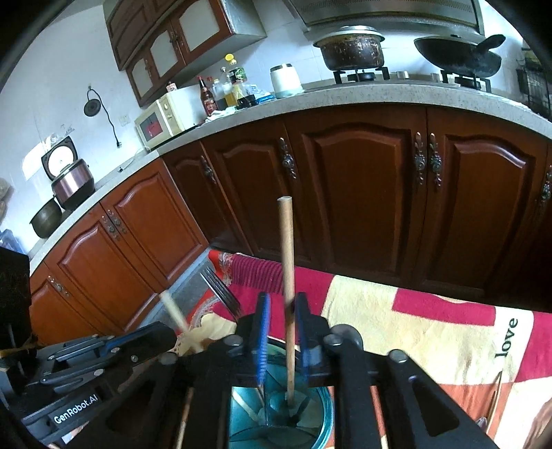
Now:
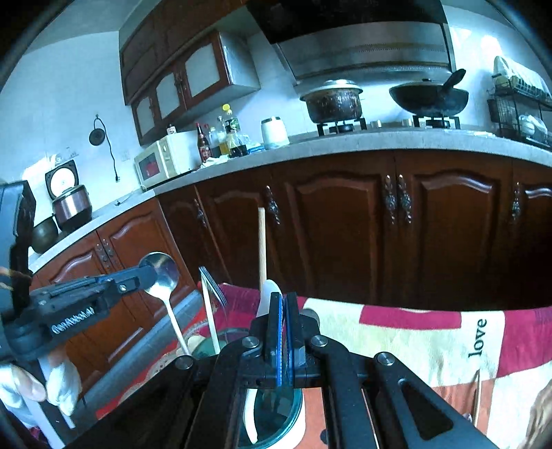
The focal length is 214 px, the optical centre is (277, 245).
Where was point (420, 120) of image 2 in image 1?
[448, 76]
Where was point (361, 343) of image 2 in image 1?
[393, 332]
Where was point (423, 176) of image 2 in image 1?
[456, 138]
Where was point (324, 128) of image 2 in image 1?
[342, 76]
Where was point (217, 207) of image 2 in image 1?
[226, 161]
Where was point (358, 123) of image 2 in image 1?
[380, 73]
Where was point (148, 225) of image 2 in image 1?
[154, 186]
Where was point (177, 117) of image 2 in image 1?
[177, 74]
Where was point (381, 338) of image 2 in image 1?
[414, 329]
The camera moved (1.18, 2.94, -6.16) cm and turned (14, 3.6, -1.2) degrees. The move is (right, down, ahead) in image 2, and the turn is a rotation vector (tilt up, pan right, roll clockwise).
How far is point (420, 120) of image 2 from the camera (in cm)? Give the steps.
In image 1: (448, 76)
Lens distortion: too large to triangulate
Estimated depth ≈ 58.7 cm
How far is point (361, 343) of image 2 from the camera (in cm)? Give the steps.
In image 1: (393, 332)
Lens distortion: too large to triangulate
Estimated depth ≈ 26.8 cm
